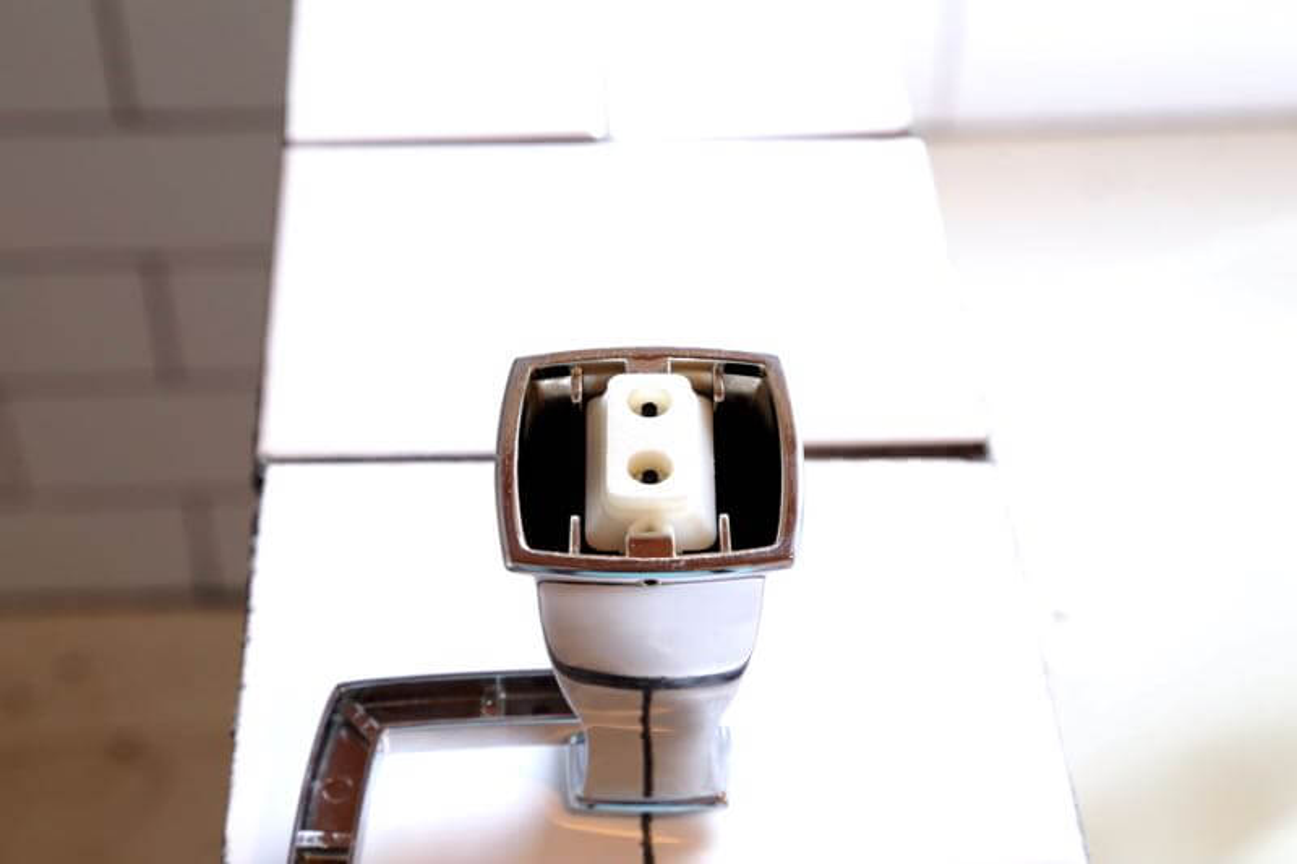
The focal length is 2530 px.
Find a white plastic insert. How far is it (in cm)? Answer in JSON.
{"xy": [649, 464], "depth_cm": 41.7}
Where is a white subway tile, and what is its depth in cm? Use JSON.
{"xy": [607, 276], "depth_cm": 59.1}
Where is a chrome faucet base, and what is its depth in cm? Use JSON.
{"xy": [641, 803], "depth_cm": 46.9}
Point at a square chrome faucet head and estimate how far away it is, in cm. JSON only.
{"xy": [646, 466], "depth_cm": 41.7}
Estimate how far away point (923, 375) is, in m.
0.564
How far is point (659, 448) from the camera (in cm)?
41.8
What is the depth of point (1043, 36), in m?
0.753
